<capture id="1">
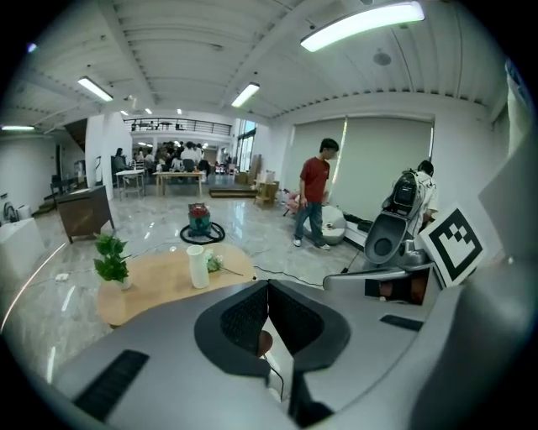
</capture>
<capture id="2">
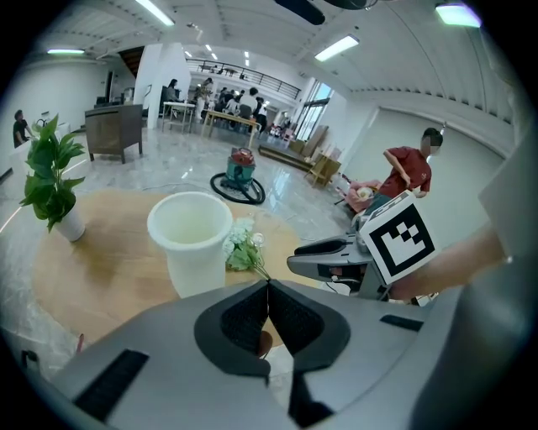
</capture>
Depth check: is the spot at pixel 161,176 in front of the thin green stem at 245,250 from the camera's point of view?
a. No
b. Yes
a
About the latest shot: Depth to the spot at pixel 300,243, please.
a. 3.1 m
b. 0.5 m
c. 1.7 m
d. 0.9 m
b
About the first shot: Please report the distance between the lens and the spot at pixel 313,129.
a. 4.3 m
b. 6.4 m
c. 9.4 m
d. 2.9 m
d
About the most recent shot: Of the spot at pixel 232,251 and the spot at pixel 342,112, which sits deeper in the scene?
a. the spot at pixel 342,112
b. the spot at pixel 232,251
a
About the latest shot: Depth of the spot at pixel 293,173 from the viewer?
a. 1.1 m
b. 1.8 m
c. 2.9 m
c
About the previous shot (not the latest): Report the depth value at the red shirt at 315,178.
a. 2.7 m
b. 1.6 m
b
